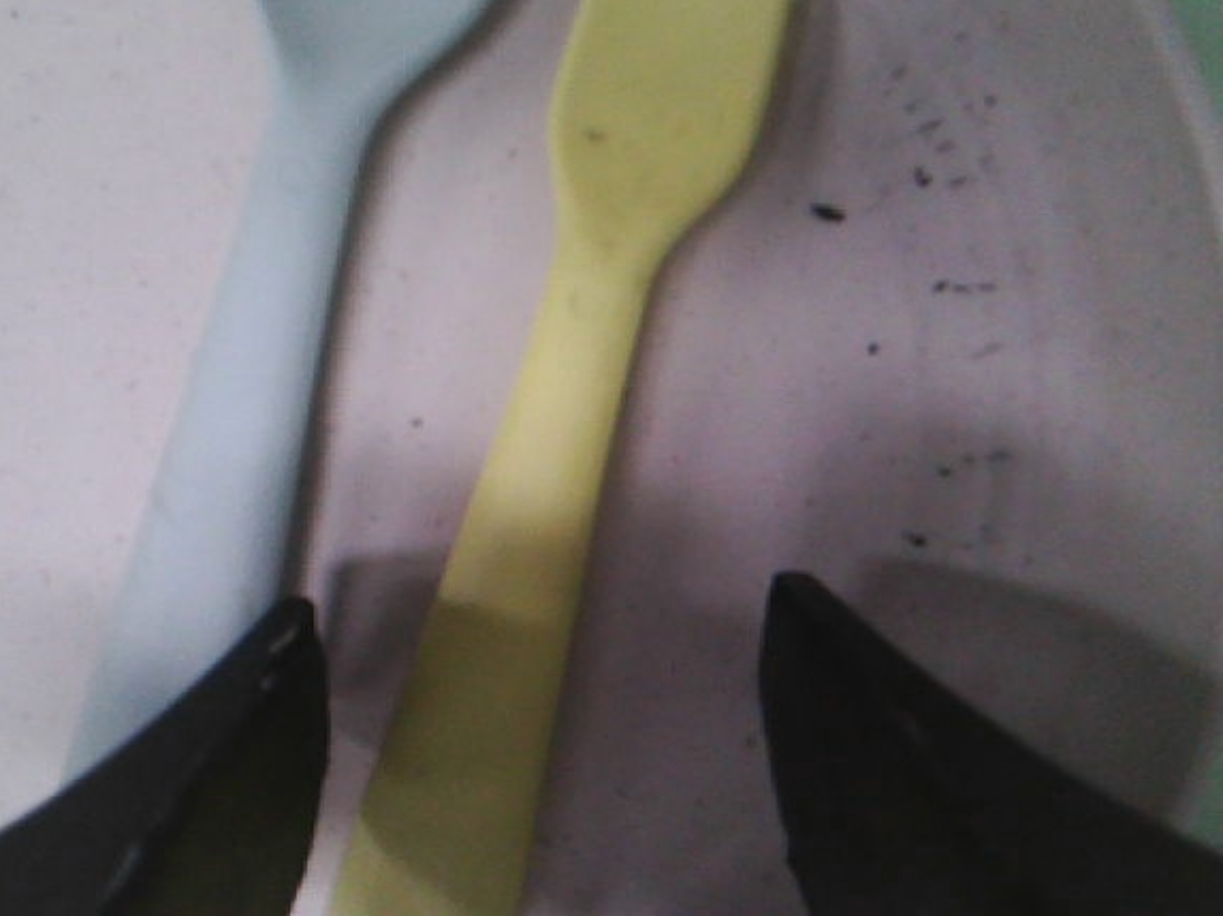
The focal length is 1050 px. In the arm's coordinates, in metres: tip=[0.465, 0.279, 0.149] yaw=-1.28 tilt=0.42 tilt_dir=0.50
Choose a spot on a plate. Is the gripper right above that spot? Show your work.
Plate: pixel (935, 402)
Where the gripper would land: (565, 654)
Gap right in the picture ≈ 0.045 m
Gap up in the picture ≈ 0.028 m
Picture right, in the arm's axes = (cos(yaw), sin(yaw)) = (cos(-1.28), sin(-1.28)) = (0.287, -0.958)
Picture up, in the arm's axes = (-sin(yaw), cos(yaw)) = (0.958, 0.287)
Move = gap right * picture right + gap up * picture up = 0.045 * (0.287, -0.958) + 0.028 * (0.958, 0.287) = (0.040, -0.035) m
New position = tip + move = (0.465, 0.279) + (0.040, -0.035) = (0.505, 0.244) m
Length of the move = sqrt(0.040^2 + (-0.035)^2) = 0.053 m
Lined up (within 0.02 m)? 0.053 >= 0.02, so no
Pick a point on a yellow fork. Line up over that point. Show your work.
Yellow fork: pixel (675, 45)
Where the gripper would land: (565, 654)
Gap right in the picture ≈ 0.015 m
Gap up in the picture ≈ 0.071 m
Picture right, in the arm's axes = (cos(yaw), sin(yaw)) = (cos(-1.28), sin(-1.28)) = (0.287, -0.958)
Picture up, in the arm's axes = (-sin(yaw), cos(yaw)) = (0.958, 0.287)
Move = gap right * picture right + gap up * picture up = 0.015 * (0.287, -0.958) + 0.071 * (0.958, 0.287) = (0.072, 0.006) m
New position = tip + move = (0.465, 0.279) + (0.072, 0.006) = (0.537, 0.285) m
Length of the move = sqrt(0.072^2 + 0.006^2) = 0.072 m
Lined up before the move (within 0.02 m)? 0.072 >= 0.02, so no
